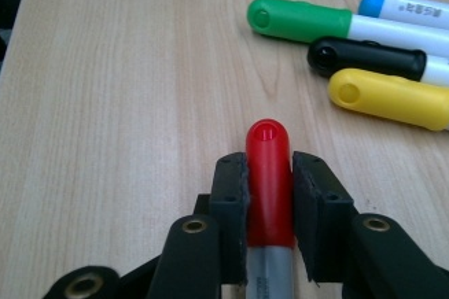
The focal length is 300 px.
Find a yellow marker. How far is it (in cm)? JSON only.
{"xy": [415, 103], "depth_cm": 11.3}
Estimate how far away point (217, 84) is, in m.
0.14
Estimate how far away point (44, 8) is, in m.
0.16
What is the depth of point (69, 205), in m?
0.11
